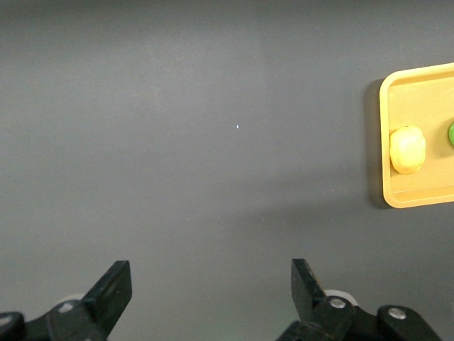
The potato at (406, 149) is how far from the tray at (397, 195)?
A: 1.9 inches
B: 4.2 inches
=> B: 4.2 inches
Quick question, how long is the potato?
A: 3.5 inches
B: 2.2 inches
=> A: 3.5 inches
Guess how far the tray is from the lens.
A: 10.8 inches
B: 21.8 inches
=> B: 21.8 inches
